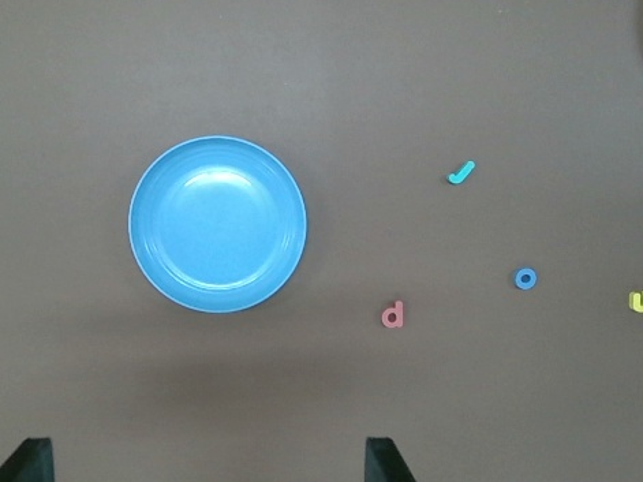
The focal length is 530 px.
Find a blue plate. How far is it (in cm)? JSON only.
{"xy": [217, 216], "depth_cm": 60.6}
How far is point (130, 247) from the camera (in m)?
0.616
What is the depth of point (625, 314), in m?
0.630
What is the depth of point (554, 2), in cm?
57.9
